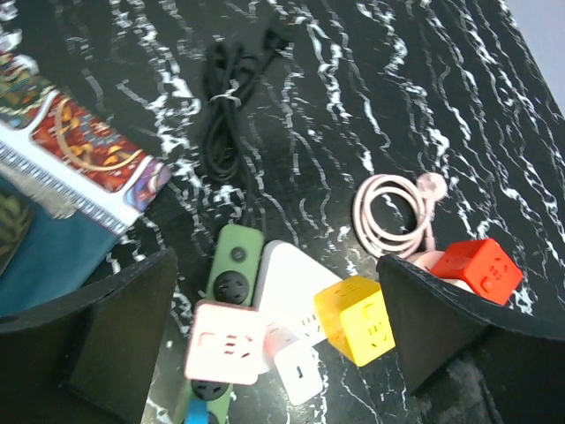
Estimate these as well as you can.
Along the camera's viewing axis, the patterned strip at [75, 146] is 14.1 inches out.
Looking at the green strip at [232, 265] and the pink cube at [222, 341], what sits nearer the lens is the pink cube.
